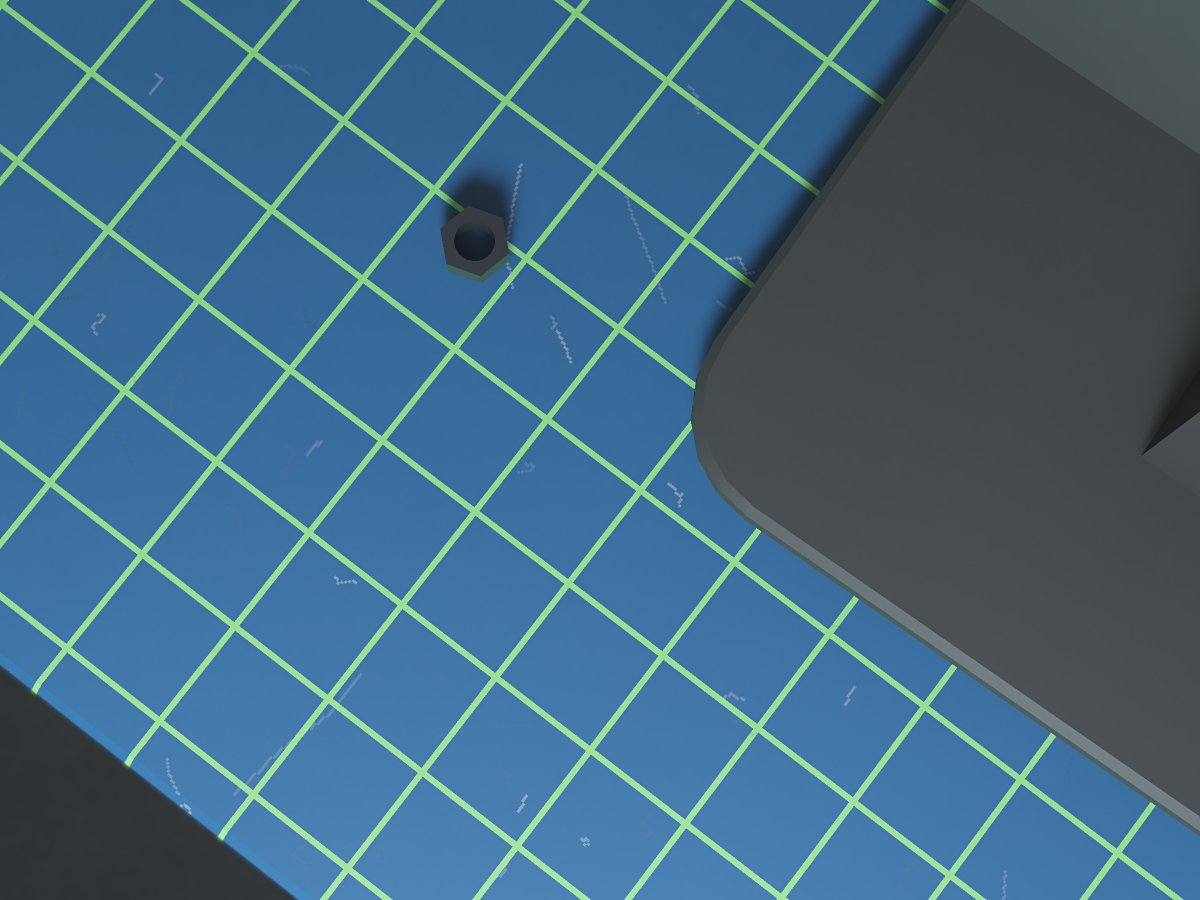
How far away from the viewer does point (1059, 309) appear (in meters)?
0.550

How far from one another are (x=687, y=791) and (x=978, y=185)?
0.135 meters

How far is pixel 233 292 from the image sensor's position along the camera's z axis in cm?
55.9

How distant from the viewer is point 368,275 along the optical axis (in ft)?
1.836

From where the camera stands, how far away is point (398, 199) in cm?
56.2

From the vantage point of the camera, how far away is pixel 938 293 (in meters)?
0.551

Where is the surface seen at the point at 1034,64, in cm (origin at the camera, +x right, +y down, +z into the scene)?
(8.8, -7.8, 55.8)

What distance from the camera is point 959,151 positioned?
55.5 cm

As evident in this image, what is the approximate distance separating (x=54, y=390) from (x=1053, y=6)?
221mm

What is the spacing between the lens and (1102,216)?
0.553m

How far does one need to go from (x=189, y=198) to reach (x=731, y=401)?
0.118 metres

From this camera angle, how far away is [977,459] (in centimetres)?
54.5

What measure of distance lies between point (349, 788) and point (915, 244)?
156mm

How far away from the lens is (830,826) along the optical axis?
543mm

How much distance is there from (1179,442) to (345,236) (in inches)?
6.76

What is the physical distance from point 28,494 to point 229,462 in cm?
4.1

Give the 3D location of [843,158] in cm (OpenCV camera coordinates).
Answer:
(5.0, -6.0, 56.5)

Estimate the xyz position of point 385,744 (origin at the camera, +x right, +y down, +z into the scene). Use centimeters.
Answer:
(-4.2, 5.8, 54.5)
